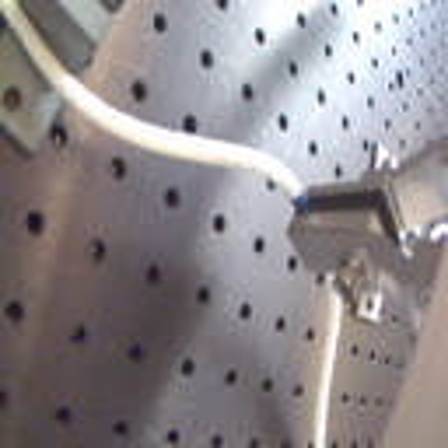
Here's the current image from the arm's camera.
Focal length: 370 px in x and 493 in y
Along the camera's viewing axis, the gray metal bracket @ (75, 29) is 9.4 cm out.
